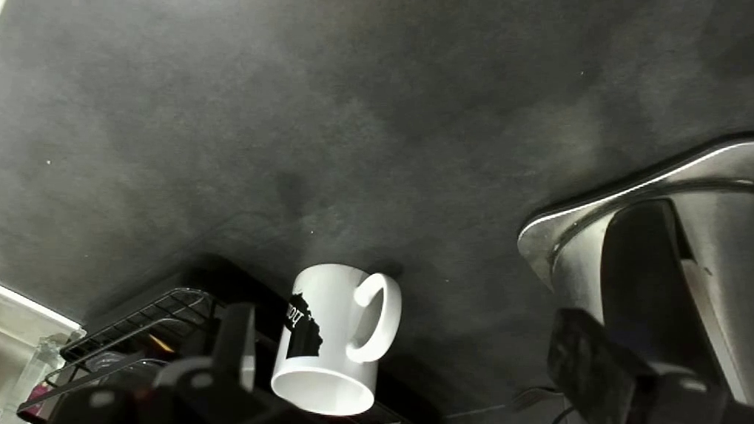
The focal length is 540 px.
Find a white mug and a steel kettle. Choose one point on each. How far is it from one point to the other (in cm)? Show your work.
White mug: at (334, 317), depth: about 44.9 cm
Steel kettle: at (578, 259), depth: about 37.1 cm
Gap in the image plane: about 16.9 cm
Depth gap = 44.9 - 37.1 = 7.8 cm
Distance = sqrt(gap in the image plane^2 + depth gap^2) = sqrt(16.9^2 + 7.8^2) = 18.6 cm
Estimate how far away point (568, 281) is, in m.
0.38
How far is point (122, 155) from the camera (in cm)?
42.1
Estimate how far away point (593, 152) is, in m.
0.35
